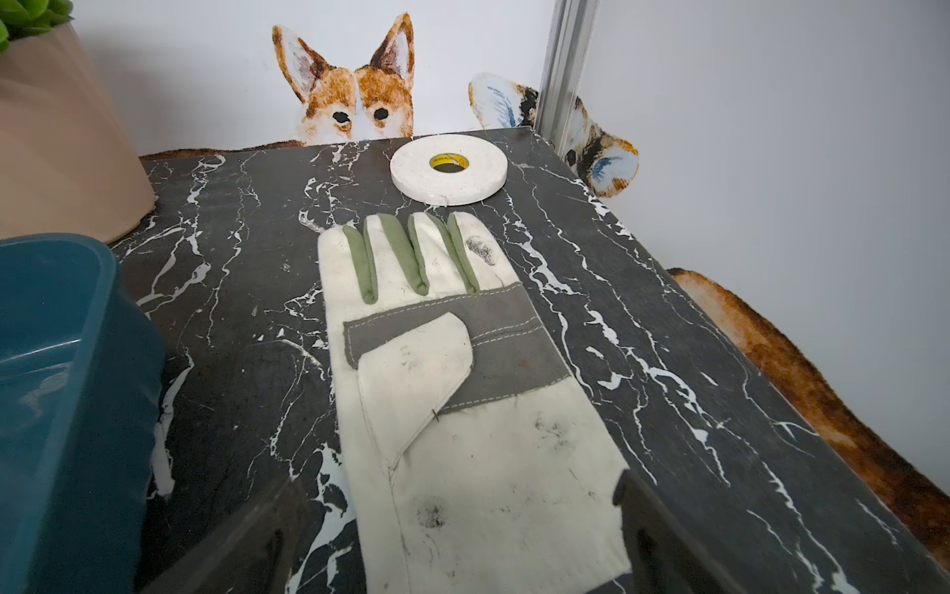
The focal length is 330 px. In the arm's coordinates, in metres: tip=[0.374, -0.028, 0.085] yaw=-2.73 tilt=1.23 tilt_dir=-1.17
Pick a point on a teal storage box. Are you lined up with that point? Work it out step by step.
Teal storage box: pixel (80, 345)
Where the gripper would land if lowered straight down: (457, 542)
Gap right in the picture: about -0.149 m
Gap up in the picture: about 0.046 m
Picture right, in the arm's axes = (cos(yaw), sin(yaw)) = (cos(-2.73), sin(-2.73)) = (-0.916, -0.400)
Picture up, in the arm's axes = (-sin(yaw), cos(yaw)) = (0.400, -0.916)
Move = gap right * picture right + gap up * picture up = -0.149 * (-0.916, -0.400) + 0.046 * (0.400, -0.916) = (0.155, 0.017) m
Target = tip + move = (0.374, -0.028) + (0.155, 0.017) = (0.529, -0.011) m
Length of the move = sqrt(0.155^2 + 0.017^2) = 0.156 m
Lined up (within 0.02 m)? 0.156 >= 0.02, so no
